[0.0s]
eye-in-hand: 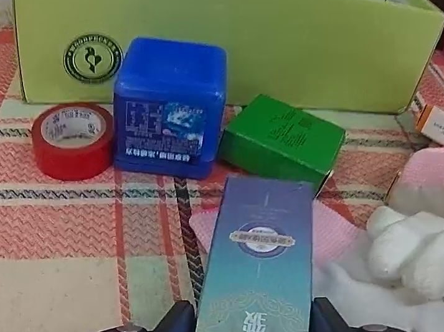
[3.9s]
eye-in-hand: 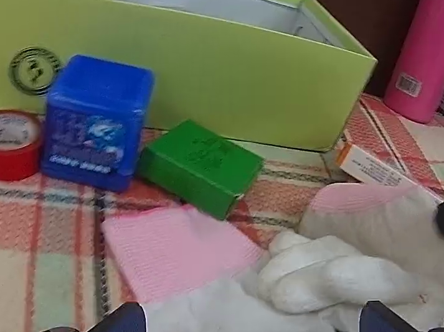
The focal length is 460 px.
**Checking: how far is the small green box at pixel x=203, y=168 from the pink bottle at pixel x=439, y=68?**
about 33.6 centimetres

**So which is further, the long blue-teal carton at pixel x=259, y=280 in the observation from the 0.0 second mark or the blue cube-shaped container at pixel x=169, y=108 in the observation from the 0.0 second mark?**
the blue cube-shaped container

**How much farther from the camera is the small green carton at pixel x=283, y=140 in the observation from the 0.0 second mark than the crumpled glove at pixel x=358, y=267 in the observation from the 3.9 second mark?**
4.6 centimetres

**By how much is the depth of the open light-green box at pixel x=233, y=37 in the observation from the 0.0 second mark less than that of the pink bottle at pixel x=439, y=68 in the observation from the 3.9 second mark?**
20.5 centimetres

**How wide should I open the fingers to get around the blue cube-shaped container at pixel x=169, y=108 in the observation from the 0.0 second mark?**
about 5.4 centimetres

